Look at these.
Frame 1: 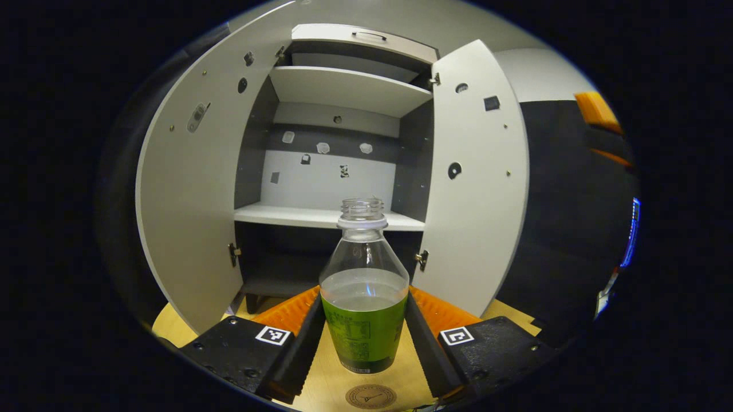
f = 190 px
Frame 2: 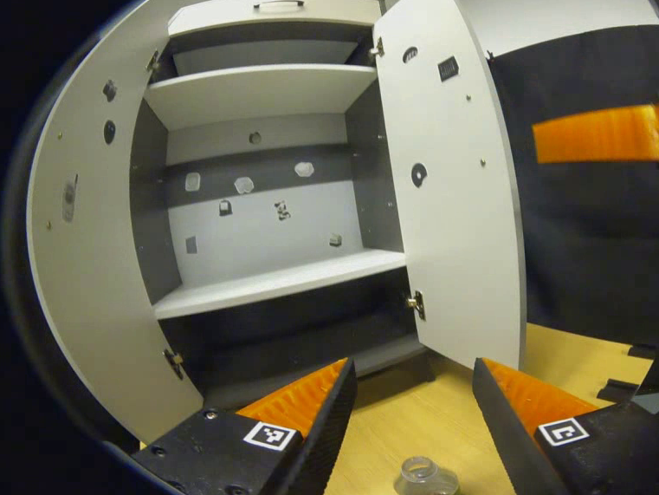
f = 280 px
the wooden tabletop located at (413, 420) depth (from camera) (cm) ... 42.2
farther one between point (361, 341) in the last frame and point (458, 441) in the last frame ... point (361, 341) in the last frame
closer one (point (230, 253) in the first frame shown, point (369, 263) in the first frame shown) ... point (369, 263) in the first frame shown
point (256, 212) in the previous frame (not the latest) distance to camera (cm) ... 37.7
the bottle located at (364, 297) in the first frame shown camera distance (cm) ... 9.9
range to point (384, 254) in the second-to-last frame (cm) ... 11.7
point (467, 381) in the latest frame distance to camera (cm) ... 48.5
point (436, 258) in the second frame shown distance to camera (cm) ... 38.1
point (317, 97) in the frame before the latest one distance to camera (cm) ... 50.9
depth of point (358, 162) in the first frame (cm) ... 64.7
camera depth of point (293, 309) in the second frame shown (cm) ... 68.1
